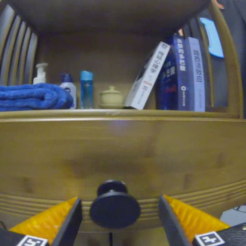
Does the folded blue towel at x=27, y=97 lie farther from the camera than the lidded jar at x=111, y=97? no
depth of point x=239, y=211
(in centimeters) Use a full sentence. Point x=239, y=211 sits 74.6 cm from the camera.
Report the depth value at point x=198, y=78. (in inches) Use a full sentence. In camera coordinates, point x=198, y=78 has a depth of 16.3 in.
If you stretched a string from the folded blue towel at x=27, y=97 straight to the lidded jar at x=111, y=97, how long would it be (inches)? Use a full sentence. In the real scene, the folded blue towel at x=27, y=97 and the lidded jar at x=111, y=97 are separated by 10.4 in, point to point.
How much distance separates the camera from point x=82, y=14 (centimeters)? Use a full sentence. Along the camera's viewing axis, point x=82, y=14 is 42.5 cm out.
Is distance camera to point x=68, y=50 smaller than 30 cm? no
